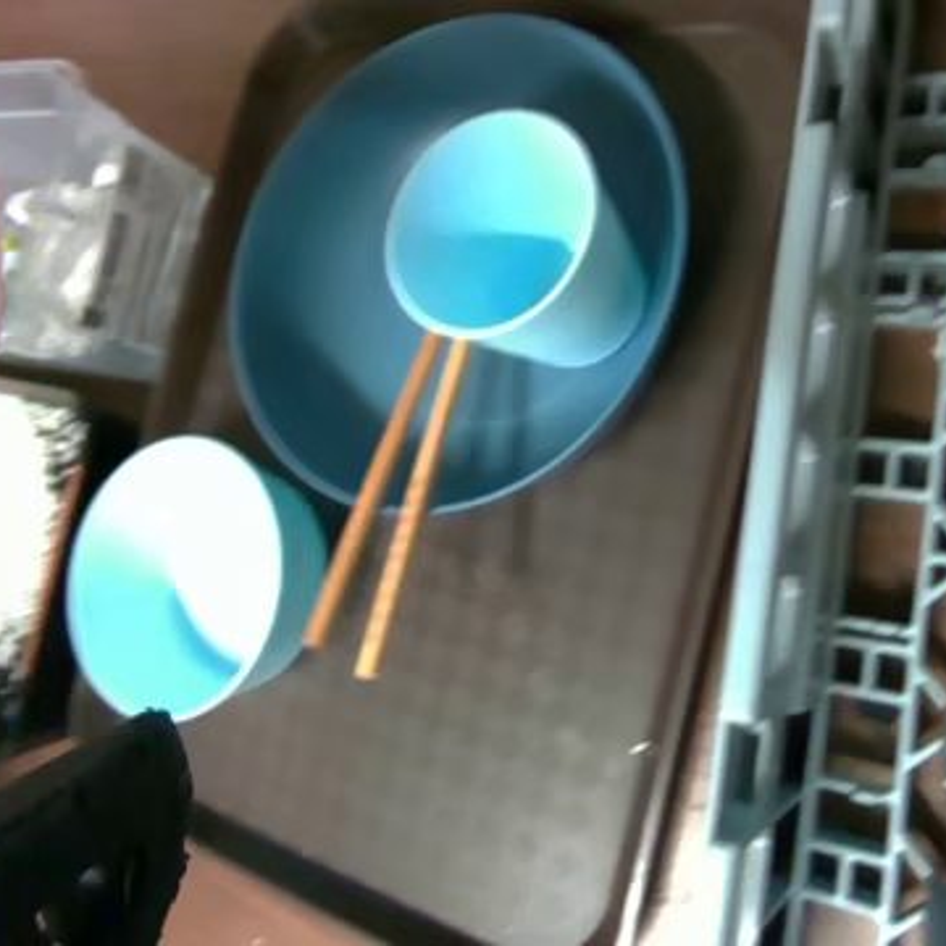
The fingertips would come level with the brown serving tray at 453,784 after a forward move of 7.5 inches.
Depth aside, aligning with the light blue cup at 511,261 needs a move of 1.3 inches left and 0.3 inches up.
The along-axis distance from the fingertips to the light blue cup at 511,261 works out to 10.3 inches.
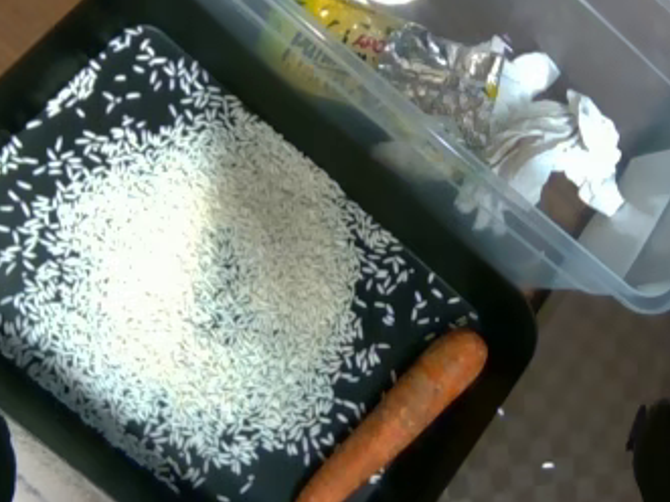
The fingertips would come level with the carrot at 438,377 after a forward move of 7.1 inches.
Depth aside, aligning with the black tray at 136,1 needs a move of 3.5 inches left and 0.8 inches up.
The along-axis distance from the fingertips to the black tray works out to 10.3 inches.
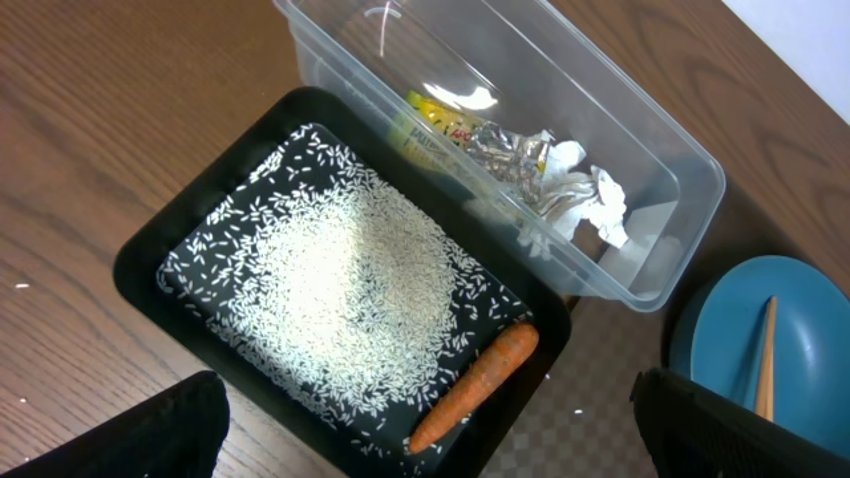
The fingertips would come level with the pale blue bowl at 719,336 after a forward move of 9.7 inches.
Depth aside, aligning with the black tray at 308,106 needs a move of 3.5 inches left and 0.8 inches up.
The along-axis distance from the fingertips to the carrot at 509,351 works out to 7.2 inches.
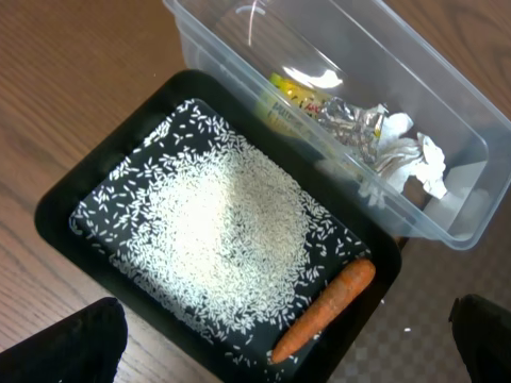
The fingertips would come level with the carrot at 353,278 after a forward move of 7.2 inches.
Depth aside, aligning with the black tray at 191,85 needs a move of 3.5 inches left and 0.8 inches up.
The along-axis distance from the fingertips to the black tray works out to 10.3 inches.
